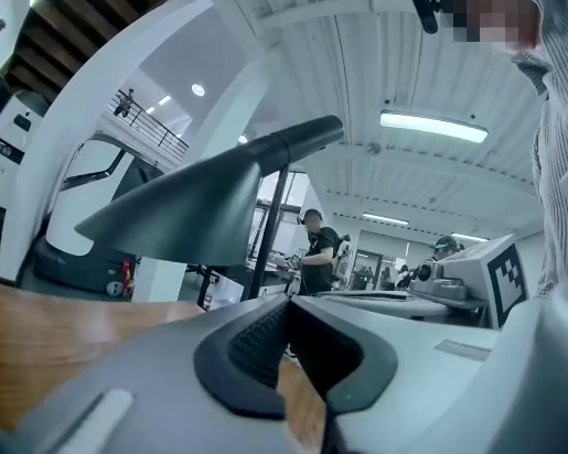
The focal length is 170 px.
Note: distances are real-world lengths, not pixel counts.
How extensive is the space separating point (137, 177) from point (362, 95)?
234.7 cm

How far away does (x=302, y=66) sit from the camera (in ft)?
4.476

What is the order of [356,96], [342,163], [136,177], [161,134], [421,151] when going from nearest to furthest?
[136,177]
[356,96]
[421,151]
[342,163]
[161,134]

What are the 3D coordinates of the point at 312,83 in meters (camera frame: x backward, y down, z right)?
(-1.550, -1.690, 0.332)

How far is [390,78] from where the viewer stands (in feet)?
3.754

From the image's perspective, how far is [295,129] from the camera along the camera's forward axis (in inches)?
7.51

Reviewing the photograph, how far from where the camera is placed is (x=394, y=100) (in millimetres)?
1373

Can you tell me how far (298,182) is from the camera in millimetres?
5541

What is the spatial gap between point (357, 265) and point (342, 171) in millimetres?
3191

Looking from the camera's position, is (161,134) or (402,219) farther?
(161,134)

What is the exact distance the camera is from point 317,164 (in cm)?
313.0

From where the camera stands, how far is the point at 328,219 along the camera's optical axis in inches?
201.90

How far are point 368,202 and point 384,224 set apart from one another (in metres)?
1.113

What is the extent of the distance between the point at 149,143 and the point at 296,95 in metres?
5.976

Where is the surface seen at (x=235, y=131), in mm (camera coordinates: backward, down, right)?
(-1098, -702, -363)

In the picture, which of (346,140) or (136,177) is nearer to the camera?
(136,177)

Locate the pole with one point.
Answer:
[271, 234]

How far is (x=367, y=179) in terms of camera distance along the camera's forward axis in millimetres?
3147
